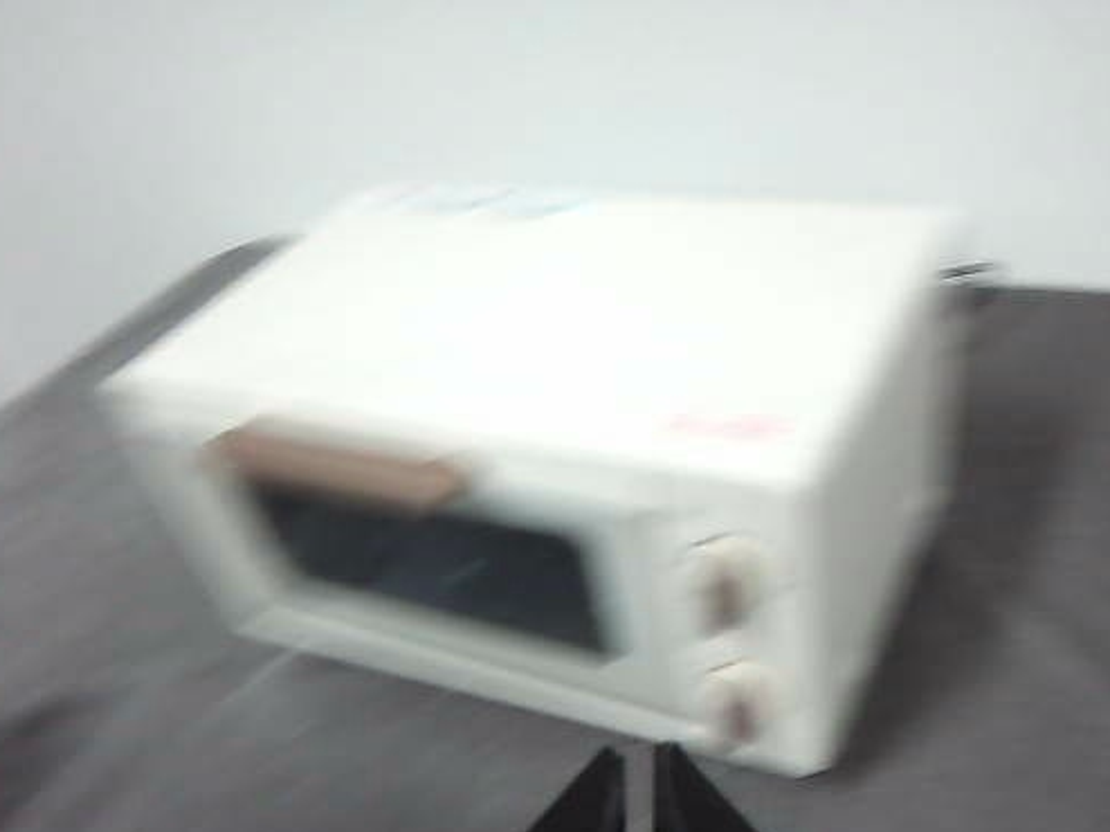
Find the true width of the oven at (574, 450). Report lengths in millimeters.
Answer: Just about 286 mm.
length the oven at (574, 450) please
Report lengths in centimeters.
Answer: Approximately 42 cm.
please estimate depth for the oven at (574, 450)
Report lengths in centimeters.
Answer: Depth: 40 cm.
